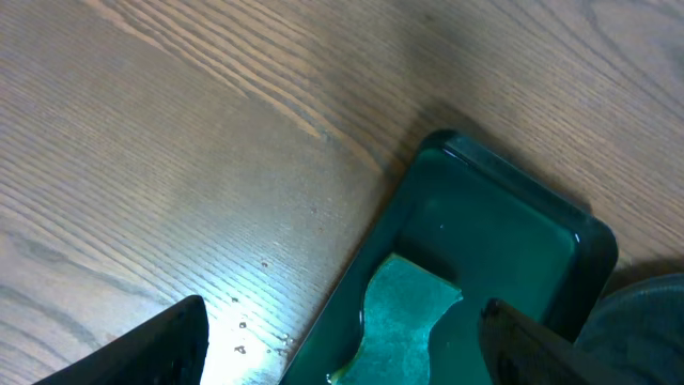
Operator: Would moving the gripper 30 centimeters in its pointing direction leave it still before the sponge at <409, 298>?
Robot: nope
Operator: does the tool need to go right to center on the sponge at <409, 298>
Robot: yep
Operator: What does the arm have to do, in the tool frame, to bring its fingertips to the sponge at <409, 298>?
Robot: right by 5.2 centimeters, then down by 12.3 centimeters, then forward by 13.8 centimeters
